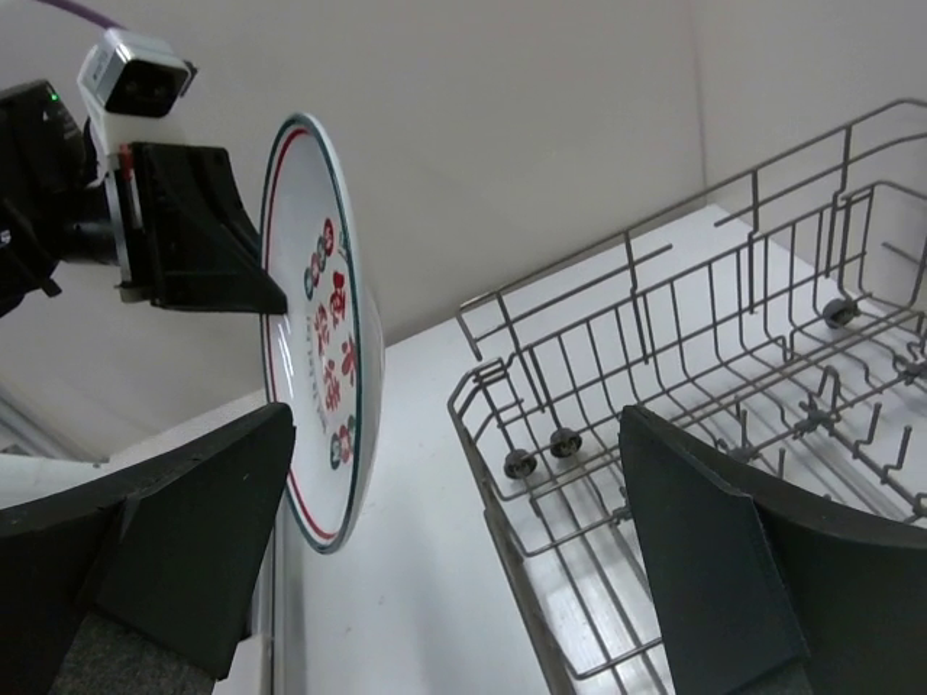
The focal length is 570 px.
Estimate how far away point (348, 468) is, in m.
0.244
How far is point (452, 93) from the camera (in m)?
0.699
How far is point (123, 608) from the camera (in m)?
0.079
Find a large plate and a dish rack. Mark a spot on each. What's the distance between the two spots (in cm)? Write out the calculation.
Large plate: pixel (323, 348), depth ≈ 28.9 cm
Dish rack: pixel (761, 319), depth ≈ 66.2 cm
Offset in the image plane ≈ 41.2 cm
Depth offset = 66.2 − 28.9 = 37.3 cm
Total distance = √(offset in the image plane² + depth offset²) = √(41.2² + 37.3²) = 55.6 cm
